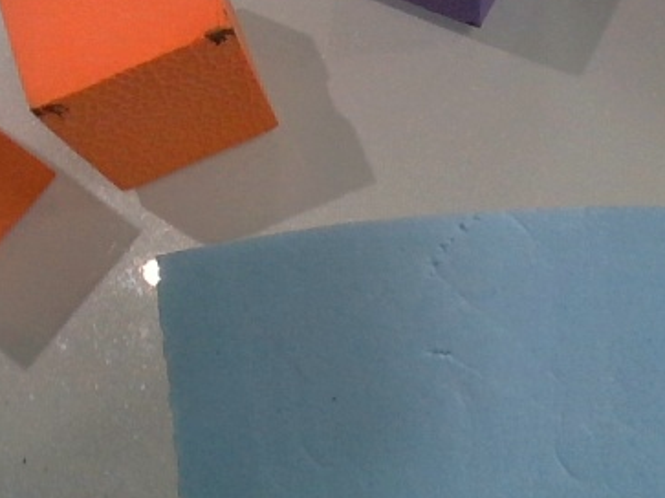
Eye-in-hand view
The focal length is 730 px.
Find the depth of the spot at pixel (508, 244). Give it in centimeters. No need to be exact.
about 7 cm
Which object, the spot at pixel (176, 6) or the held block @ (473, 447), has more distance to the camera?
the spot at pixel (176, 6)
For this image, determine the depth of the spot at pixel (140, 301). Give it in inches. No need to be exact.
about 10 in
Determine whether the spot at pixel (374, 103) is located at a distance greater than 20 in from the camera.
no
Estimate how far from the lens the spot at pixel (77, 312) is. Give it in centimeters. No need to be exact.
about 25 cm
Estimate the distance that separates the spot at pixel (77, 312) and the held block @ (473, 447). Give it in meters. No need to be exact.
about 0.21 m
